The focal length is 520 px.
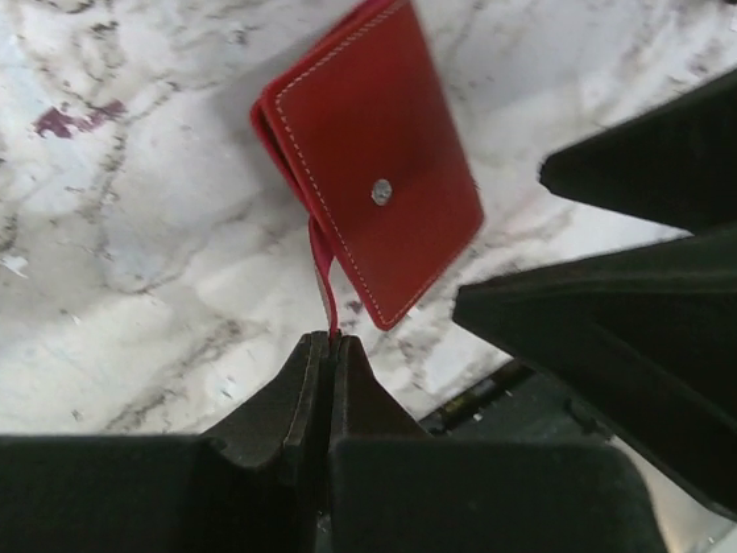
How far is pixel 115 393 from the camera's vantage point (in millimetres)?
195

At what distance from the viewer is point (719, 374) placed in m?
0.107

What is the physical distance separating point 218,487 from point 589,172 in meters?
0.178

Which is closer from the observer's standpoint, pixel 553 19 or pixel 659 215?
pixel 659 215

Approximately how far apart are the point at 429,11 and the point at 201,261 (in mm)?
127

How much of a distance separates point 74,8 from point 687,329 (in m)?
0.173

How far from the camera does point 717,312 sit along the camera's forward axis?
9.9cm

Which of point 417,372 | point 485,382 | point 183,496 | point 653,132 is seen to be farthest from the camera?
point 485,382

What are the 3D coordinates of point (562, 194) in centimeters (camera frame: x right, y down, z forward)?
(7.2, -3.1, 19.5)

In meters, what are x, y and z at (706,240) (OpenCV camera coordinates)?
(0.064, -0.007, 0.098)

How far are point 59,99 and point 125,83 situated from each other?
1.9 cm

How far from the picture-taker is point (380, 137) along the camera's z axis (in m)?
0.175

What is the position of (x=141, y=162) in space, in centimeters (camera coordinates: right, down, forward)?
(-7.4, -3.7, 16.6)

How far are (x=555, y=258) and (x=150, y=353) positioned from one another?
21.8 cm

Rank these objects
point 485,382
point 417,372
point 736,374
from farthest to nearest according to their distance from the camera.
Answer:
point 485,382
point 417,372
point 736,374

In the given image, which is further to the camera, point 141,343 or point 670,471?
point 141,343

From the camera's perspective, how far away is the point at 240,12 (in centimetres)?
16.3

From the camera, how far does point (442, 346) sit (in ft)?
0.914

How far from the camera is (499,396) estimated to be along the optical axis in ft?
1.084

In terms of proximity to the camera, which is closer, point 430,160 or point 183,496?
point 183,496

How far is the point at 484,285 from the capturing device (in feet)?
0.445

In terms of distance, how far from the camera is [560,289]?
117 millimetres

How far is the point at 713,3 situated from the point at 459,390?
0.807 feet
